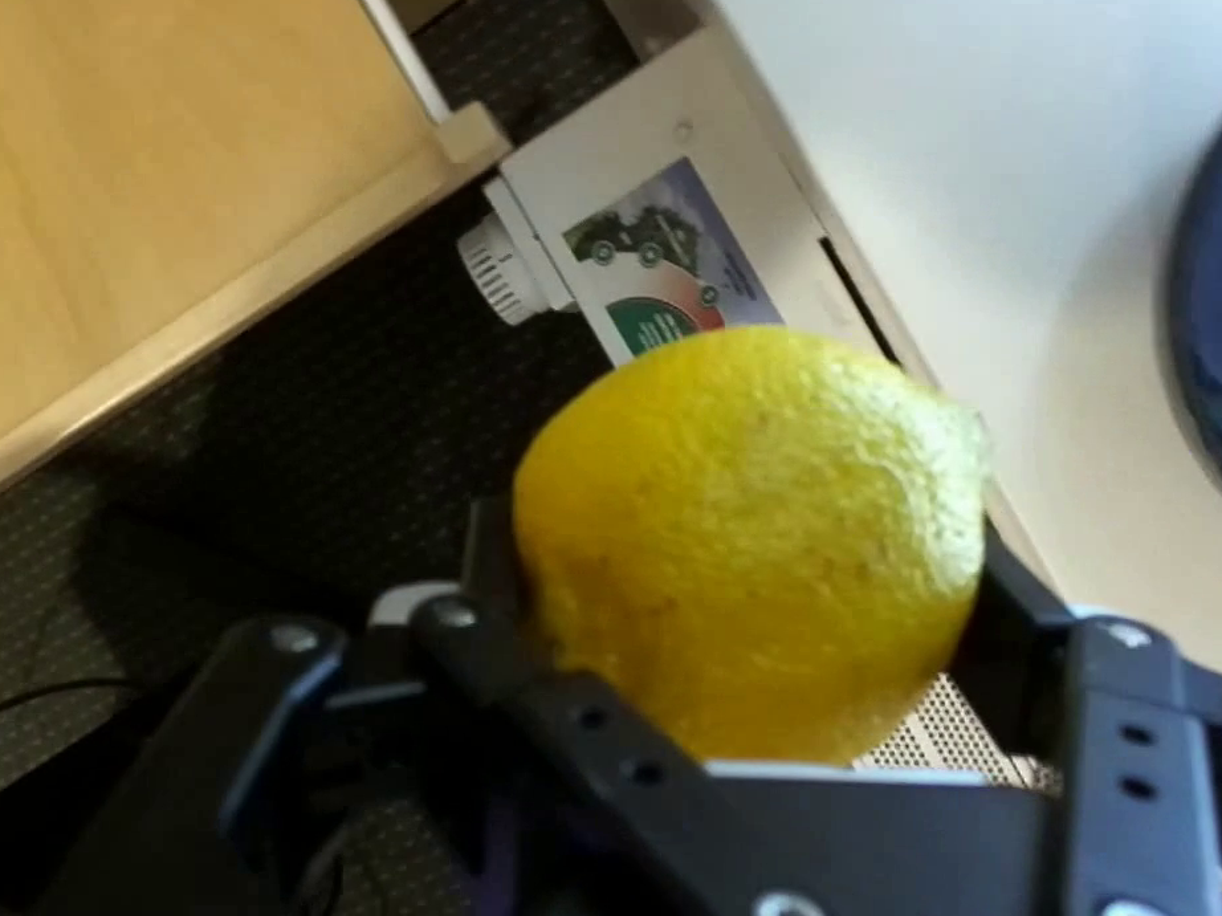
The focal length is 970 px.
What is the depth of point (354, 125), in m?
0.441
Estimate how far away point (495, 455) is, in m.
1.166
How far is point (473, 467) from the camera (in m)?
1.172
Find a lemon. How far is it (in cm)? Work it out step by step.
Location: (752, 480)
Edge pixels: (554, 418), (951, 654)
Size in the image = sqrt((951 - 554)^2 + (654 - 418)^2) = 462 px
Actual size ≈ 6.6 cm
Depth = focal length * actual size / size in the image = 970 * 6.6 / 462 = 13.9 cm
